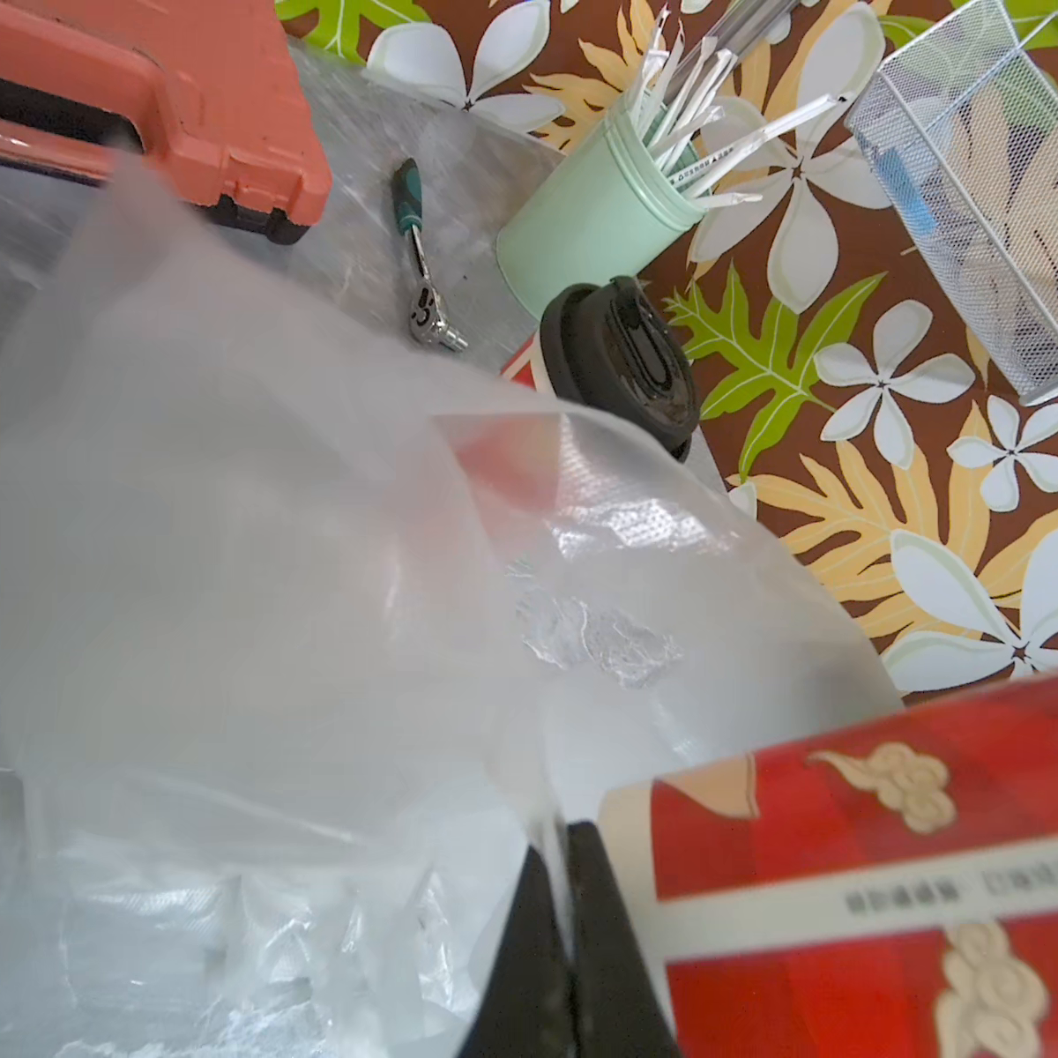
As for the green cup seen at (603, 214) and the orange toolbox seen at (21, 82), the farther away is the green cup.
